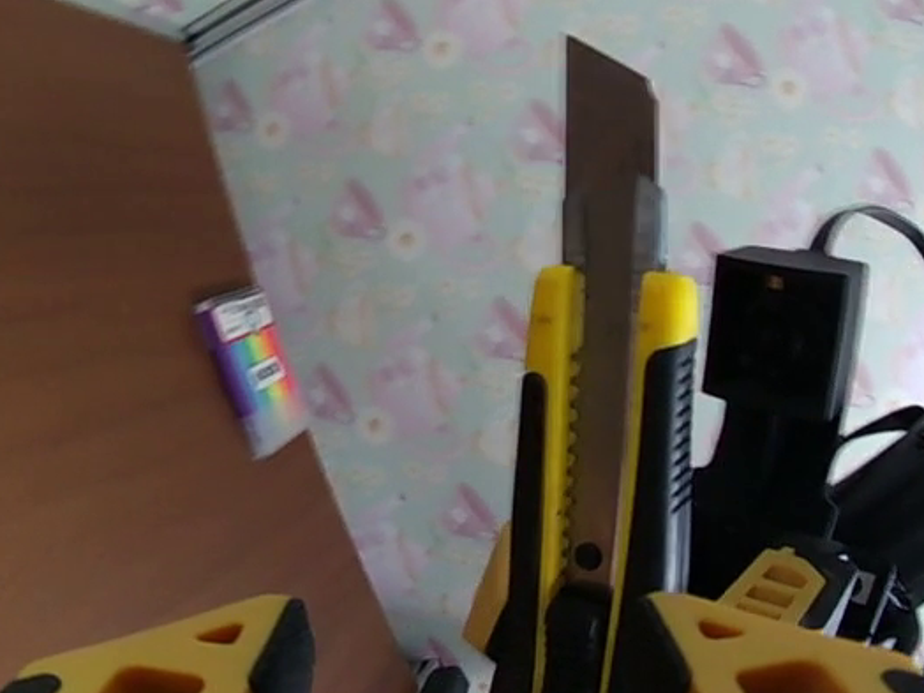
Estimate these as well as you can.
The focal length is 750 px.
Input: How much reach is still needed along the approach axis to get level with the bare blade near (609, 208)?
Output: ~56mm
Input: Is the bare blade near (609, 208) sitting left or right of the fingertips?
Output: right
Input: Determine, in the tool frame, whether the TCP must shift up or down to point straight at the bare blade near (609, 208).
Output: up
